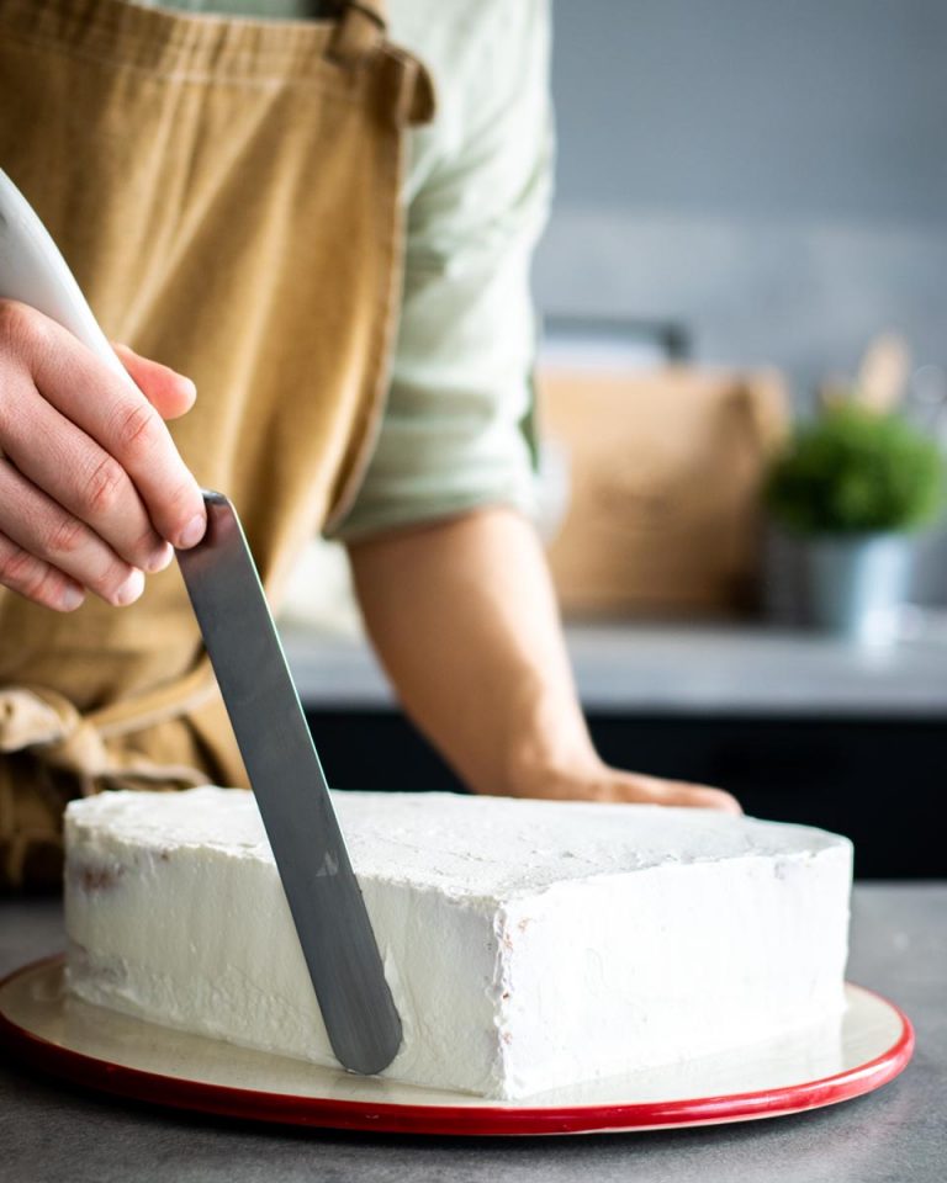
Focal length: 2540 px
<question>Quick one: the surface at [127, 147] nearer the lens than the white frosted cake at [472, 930]? True or false?</question>
<answer>False.</answer>
<question>What depth does the camera see the offset spatula at [291, 794] at? Round it. Spell it out.</question>
<answer>Thirty-two inches.</answer>
<question>Which one is more in the foreground, the surface at [274, 900] or the surface at [409, 143]?</question>
<answer>The surface at [274, 900].</answer>
<question>From the camera, how far is the surface at [469, 222]? Round it. Spell it out.</question>
<answer>Forty-seven inches.</answer>
